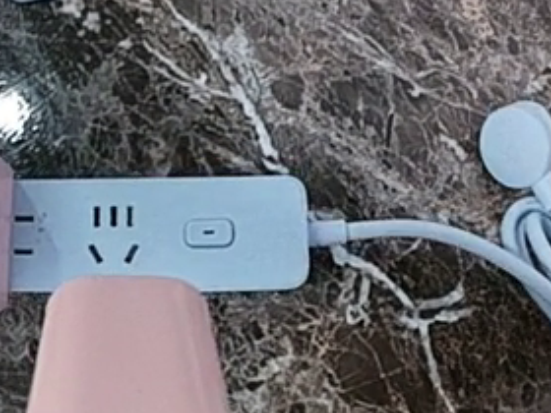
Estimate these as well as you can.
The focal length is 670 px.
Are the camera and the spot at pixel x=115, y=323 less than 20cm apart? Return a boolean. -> True
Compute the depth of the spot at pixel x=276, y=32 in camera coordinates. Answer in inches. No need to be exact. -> Roughly 12in from the viewpoint.
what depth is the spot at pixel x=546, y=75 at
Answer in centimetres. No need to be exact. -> Roughly 32cm from the viewpoint.
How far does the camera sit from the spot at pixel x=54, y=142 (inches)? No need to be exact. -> I'd say 11in.
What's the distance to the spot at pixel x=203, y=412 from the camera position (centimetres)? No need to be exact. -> 8cm or so.
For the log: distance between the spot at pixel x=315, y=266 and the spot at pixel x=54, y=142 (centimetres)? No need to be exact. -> About 13cm apart.
